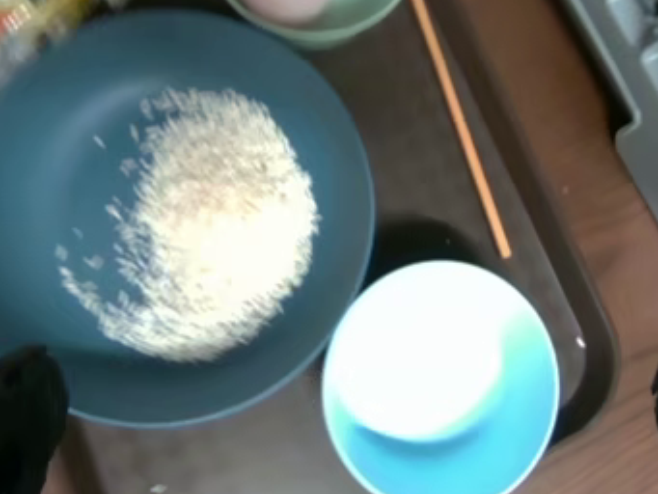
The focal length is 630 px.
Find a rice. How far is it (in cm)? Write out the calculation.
Location: (215, 230)
Opposite edges: (143, 352), (264, 106)
Size in the image = √((264 − 143)² + (352 − 106)²) = 274 px
Actual size ≈ 14.8 cm
Distance = focal length × actual size / size in the image = 630 × 14.8 / 274 = 34.0 cm
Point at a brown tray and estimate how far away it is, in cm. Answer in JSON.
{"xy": [253, 458], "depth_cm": 33.1}
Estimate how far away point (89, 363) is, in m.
0.315
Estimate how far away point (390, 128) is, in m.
0.377
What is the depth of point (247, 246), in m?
0.348
